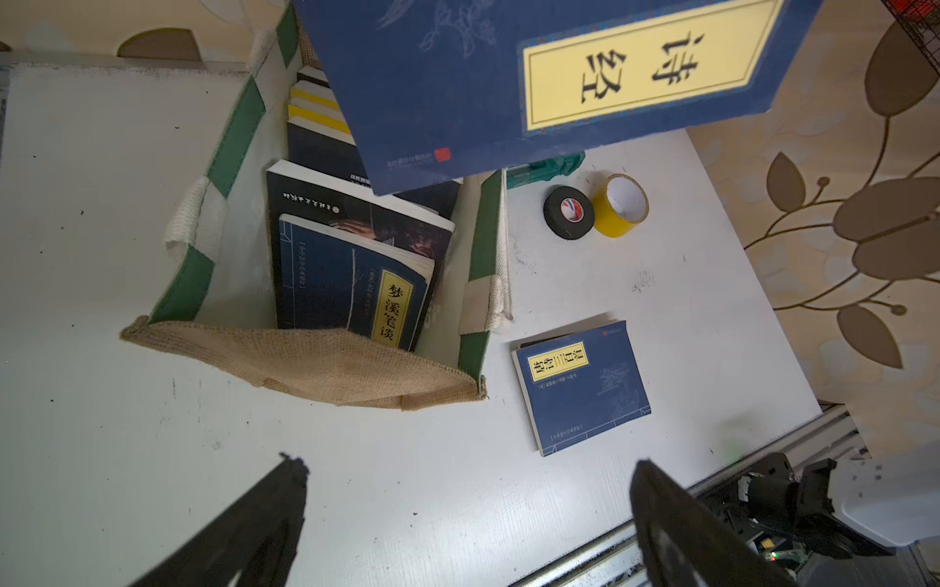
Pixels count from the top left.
[INFO] jaw tip to the canvas bag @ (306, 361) distance (millimetres): 144
[INFO] move to the navy-blue paperback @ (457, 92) in tool frame (millimetres; positive means right and down and forward): (-5, -96, +97)
